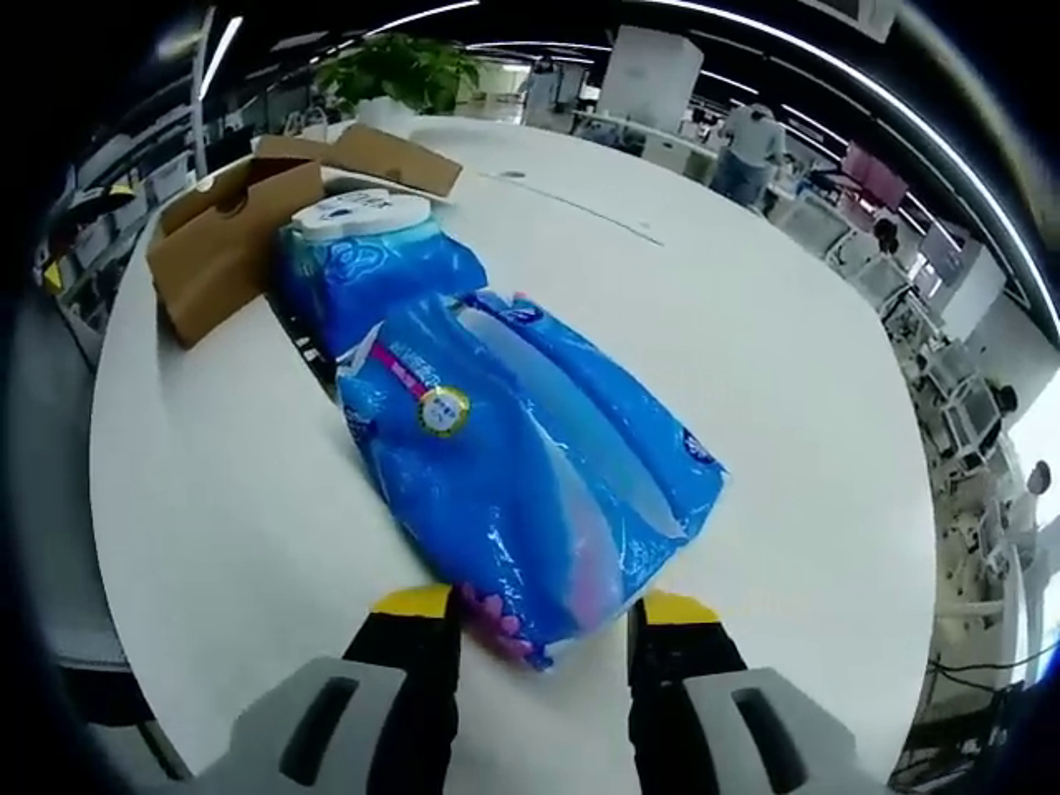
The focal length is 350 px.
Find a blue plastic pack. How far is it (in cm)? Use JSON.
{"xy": [547, 484], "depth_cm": 9.1}
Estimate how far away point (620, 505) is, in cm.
9.0
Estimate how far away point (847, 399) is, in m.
0.250
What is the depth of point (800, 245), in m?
0.612
